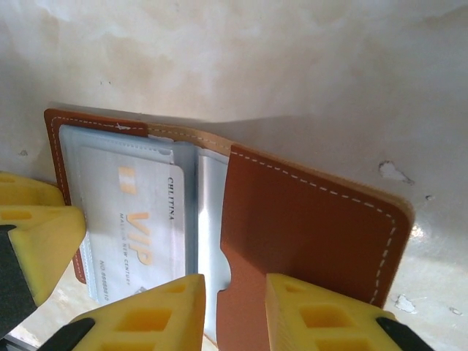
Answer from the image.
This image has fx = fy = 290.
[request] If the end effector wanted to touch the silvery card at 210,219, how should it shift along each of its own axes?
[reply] 0.010 m left, 0.005 m up and 0.031 m forward in the gripper frame.
